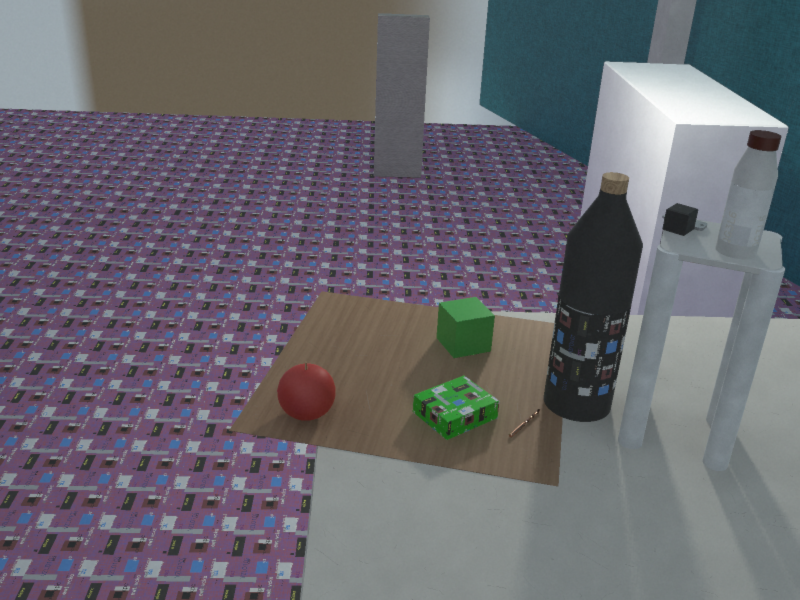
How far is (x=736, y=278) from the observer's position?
2.249 meters

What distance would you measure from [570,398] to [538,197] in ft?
11.258

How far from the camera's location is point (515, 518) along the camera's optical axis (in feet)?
2.865

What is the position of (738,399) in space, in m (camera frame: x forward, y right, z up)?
(0.911, 0.379, -0.111)

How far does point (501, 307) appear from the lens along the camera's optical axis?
10.567 feet

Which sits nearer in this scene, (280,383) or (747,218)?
(747,218)

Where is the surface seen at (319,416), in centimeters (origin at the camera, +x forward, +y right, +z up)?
(99.5, -9.8, -14.3)

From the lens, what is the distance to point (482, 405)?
39.64 inches

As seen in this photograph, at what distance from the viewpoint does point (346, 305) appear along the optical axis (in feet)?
4.204

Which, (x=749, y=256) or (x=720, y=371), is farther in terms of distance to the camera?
(x=720, y=371)

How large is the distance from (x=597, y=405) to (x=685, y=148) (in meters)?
1.263

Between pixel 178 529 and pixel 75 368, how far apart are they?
2.928 ft

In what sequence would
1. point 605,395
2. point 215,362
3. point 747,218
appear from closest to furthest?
point 747,218, point 605,395, point 215,362

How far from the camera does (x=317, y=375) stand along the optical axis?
98.7 cm

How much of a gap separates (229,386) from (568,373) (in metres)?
1.828

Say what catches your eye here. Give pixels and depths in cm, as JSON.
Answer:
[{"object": "cube", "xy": [680, 219], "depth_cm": 90.5}]

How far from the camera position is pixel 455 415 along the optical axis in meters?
0.986

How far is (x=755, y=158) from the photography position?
81.9cm
